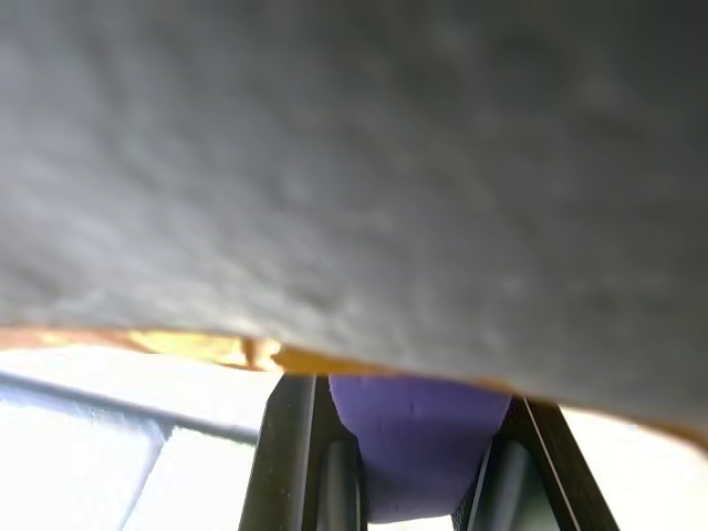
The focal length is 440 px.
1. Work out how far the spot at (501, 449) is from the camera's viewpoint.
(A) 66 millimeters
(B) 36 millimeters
(A) 66 millimeters
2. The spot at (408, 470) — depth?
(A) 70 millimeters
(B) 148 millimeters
(A) 70 millimeters
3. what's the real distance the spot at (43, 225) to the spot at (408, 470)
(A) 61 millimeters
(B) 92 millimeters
(A) 61 millimeters
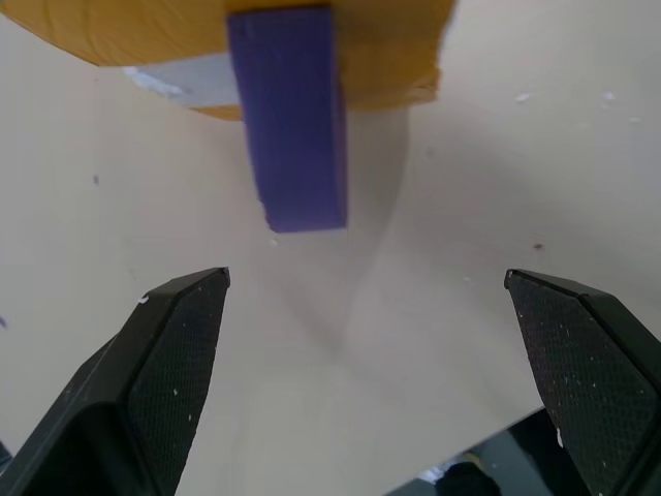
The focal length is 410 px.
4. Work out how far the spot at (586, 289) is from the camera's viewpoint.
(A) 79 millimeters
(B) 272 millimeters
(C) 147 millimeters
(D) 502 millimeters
(A) 79 millimeters
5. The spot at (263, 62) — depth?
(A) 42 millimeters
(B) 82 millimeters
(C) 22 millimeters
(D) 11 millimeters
(B) 82 millimeters
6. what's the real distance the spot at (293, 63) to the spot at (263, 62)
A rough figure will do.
6 millimeters
